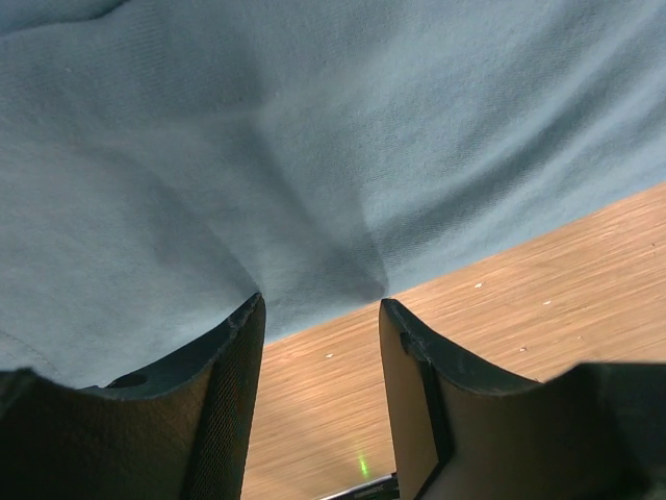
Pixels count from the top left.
Determine whether the grey-blue cloth seen at [323, 155] is within 7.6 centimetres of the end-effector fingertips. (yes/no) yes
